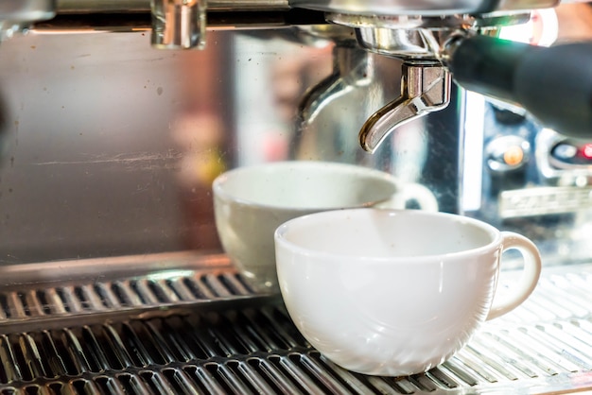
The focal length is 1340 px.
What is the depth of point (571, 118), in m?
0.438
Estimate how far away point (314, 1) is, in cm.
53.4
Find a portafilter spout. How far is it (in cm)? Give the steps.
Location: (409, 101)
Edge pixels: (361, 145), (445, 69)
Size in pixels = √((445 - 361)² + (145 - 69)²) = 113 px
Physical size ≈ 4.9 cm
Distance from the camera = focal length · physical size / size in pixels = 1340 · 4.9 / 113 = 58.1 cm
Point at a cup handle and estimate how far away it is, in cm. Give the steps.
Location: (526, 274)
Edge pixels: (508, 312), (527, 238)
Size in pixels = √((527 - 508)² + (312 - 238)²) = 76 px
Physical size ≈ 3.4 cm
Distance from the camera = focal length · physical size / size in pixels = 1340 · 3.4 / 76 = 59.9 cm
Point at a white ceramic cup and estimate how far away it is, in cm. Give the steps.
Location: (394, 284)
Edge pixels: (281, 286), (536, 281)
Size in pixels = √((536 - 281)² + (286 - 281)²) = 255 px
Physical size ≈ 10.6 cm
Distance from the camera = focal length · physical size / size in pixels = 1340 · 10.6 / 255 = 55.7 cm
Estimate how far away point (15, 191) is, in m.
0.611
